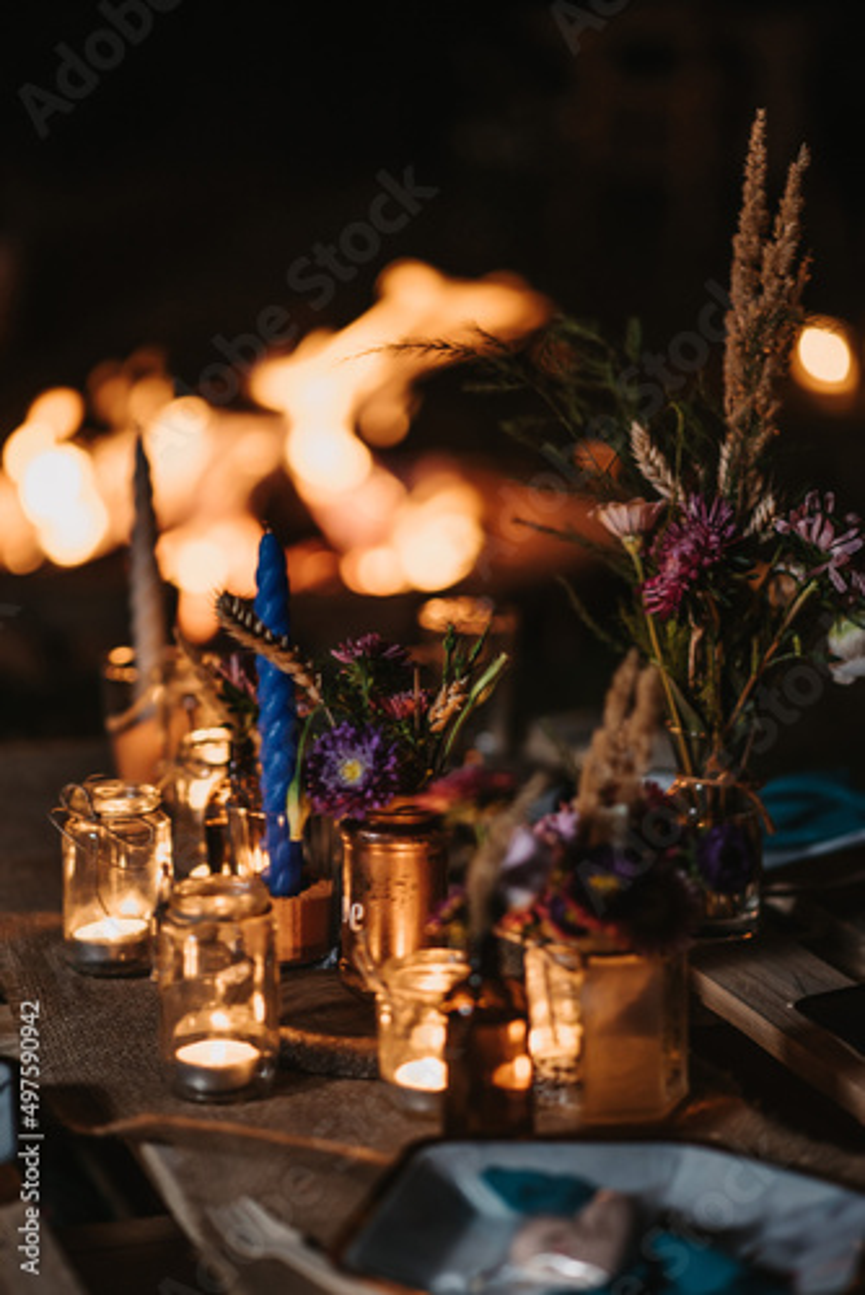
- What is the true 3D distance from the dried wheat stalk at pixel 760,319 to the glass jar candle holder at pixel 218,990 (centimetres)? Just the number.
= 42.5
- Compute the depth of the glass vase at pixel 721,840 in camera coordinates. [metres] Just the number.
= 1.198
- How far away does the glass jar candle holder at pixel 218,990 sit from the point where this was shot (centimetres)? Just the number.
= 108.9
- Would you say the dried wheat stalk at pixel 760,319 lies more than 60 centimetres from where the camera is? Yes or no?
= yes
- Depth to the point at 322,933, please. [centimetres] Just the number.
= 122.5
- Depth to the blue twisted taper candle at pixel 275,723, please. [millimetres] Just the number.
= 1195
